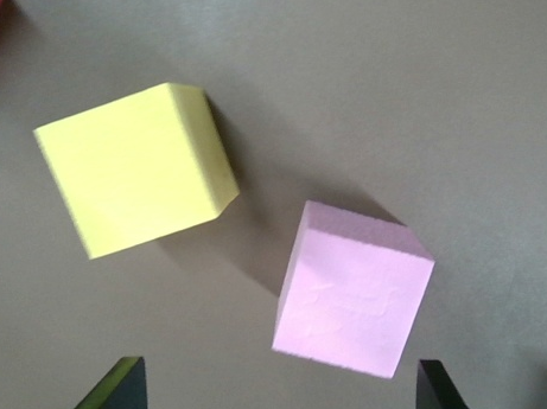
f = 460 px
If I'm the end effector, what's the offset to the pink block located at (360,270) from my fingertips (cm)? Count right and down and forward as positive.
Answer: [3.3, -3.1, 4.6]
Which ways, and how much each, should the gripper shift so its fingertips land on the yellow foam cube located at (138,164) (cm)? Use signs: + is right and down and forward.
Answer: [-6.2, -7.9, 3.6]
